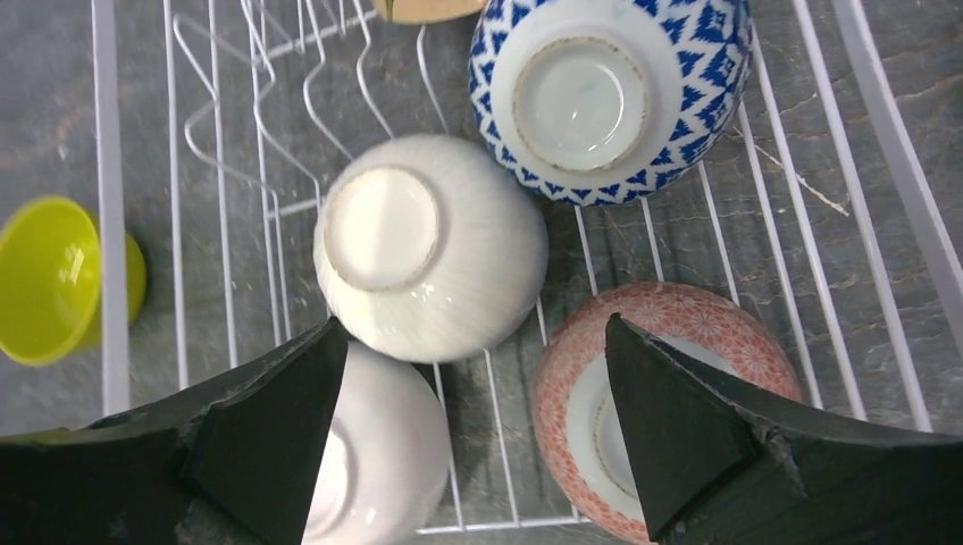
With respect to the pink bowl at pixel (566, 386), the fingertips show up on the left side of the frame.
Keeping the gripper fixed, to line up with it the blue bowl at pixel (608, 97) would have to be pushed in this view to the left.
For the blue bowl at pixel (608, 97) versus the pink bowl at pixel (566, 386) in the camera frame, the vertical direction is up.
